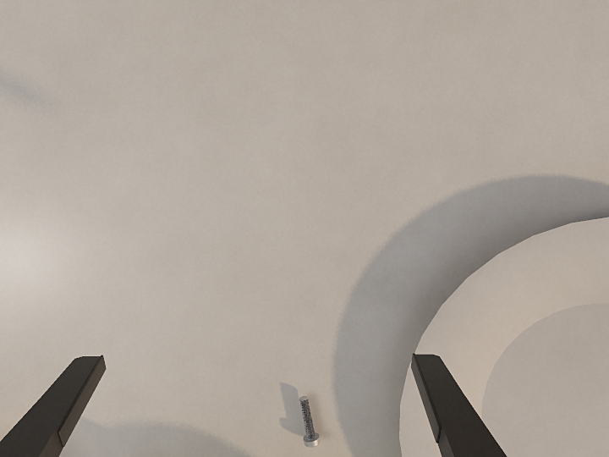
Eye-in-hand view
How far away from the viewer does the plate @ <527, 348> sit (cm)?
19.9 centimeters
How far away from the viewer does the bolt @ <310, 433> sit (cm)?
20.6 centimeters
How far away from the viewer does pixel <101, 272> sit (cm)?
20.9 centimeters
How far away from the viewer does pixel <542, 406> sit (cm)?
20.1 centimeters
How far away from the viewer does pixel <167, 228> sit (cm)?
20.5 centimeters
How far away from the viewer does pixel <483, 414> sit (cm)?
20.3 centimeters
